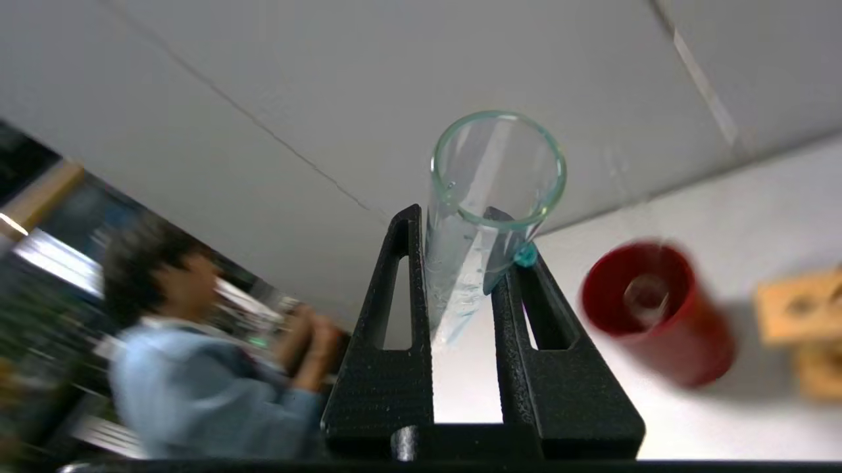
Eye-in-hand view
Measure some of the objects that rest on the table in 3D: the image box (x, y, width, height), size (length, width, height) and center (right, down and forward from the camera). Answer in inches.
red cup: [582, 241, 153, 146], [3.0, 3.0, 3.6], [7.2, 2.4, 12.5] in

